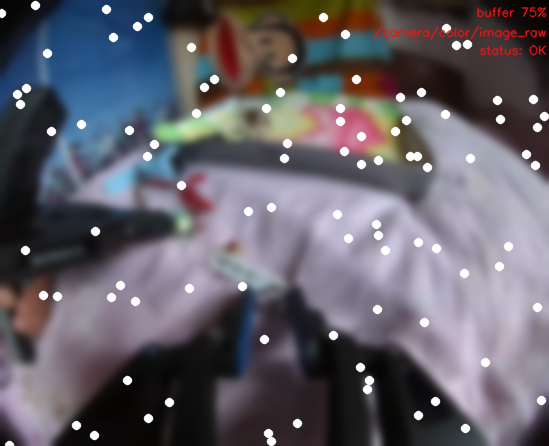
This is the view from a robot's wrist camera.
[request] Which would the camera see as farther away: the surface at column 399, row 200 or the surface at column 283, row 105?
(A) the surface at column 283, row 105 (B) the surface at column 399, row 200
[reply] (A)
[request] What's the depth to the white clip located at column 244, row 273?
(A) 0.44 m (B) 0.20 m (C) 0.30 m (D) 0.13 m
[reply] (D)
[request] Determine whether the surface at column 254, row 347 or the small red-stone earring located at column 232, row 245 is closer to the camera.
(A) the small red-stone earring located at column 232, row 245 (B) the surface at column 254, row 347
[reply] (B)
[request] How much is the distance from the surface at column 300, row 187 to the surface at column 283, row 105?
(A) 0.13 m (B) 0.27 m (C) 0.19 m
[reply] (B)
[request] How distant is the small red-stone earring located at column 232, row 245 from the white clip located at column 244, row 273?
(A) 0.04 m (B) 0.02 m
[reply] (B)
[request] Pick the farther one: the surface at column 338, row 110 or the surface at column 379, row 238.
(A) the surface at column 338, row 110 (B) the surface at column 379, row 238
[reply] (A)
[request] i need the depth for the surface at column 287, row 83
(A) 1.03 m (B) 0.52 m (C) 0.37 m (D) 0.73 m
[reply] (A)
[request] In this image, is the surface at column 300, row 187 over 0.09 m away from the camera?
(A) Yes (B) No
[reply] (A)
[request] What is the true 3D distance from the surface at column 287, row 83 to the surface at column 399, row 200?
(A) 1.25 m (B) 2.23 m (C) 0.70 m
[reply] (A)
